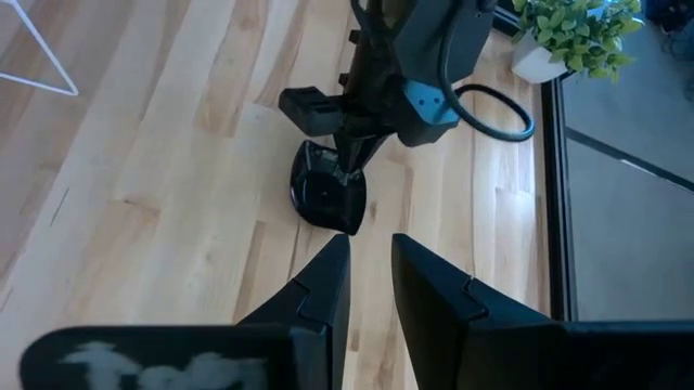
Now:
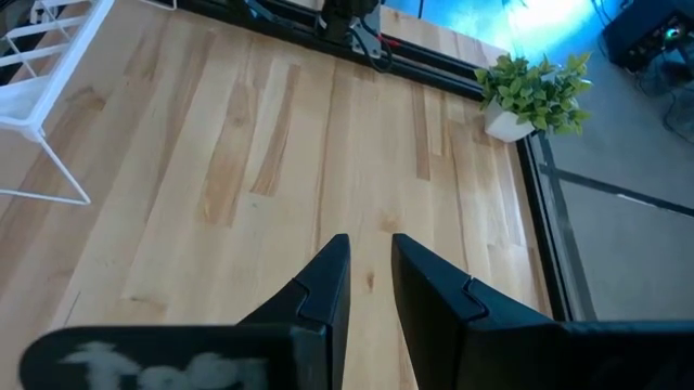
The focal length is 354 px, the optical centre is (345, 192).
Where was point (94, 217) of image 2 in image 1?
[83, 110]
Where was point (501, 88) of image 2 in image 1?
[541, 18]
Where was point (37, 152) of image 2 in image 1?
[15, 26]
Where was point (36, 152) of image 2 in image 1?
[14, 26]
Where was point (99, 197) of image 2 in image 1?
[88, 90]
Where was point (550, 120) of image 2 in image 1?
[586, 62]
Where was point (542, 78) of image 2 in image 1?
[588, 12]
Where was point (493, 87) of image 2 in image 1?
[531, 17]
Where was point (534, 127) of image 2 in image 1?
[566, 68]
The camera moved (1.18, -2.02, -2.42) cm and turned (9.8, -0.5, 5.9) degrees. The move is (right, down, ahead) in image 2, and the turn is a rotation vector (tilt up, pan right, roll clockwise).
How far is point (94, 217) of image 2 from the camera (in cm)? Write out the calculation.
Same point in image 1: (83, 110)
Lens distortion: small
Without the rotation = (83, 110) rotated by (-9.8, 0.5, -5.9) degrees = (89, 198)
Shift in y = 198 - 217 = -19 px
Pixels from centre = 198 - 192 = 6 px
Depth = (focal length * move down - pixels from centre * move ahead) / shift = (354 * (-2.02) - 6 * (-2.42)) / (-19) = (-715.08 - (-14.52)) / (-19) = -700.56 / (-19) = 36.9 cm
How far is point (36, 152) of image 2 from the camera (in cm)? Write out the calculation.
Same point in image 1: (14, 26)
Lens distortion: small
Without the rotation = (14, 26) rotated by (-9.8, 0.5, -5.9) degrees = (26, 128)
Shift in y = 128 - 152 = -24 px
Pixels from centre = 128 - 192 = -64 px
Depth = (focal length * move down - pixels from centre * move ahead) / shift = (354 * (-2.02) - (-64) * (-2.42)) / (-24) = (-715.08 - 154.88) / (-24) = -869.96 / (-24) = 36.2 cm
